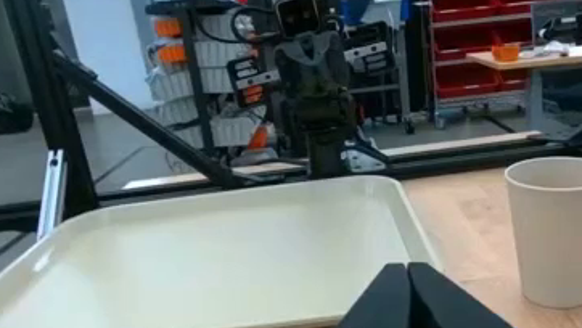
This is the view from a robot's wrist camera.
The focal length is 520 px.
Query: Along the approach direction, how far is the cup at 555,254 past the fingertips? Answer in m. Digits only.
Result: 0.254
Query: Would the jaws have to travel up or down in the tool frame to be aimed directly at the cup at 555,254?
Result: down
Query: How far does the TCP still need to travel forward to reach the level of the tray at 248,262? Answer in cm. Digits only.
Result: 38.1
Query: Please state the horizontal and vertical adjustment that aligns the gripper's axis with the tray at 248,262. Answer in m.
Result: left: 0.123, then down: 0.201
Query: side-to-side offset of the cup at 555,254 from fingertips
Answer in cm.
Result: right: 13.9
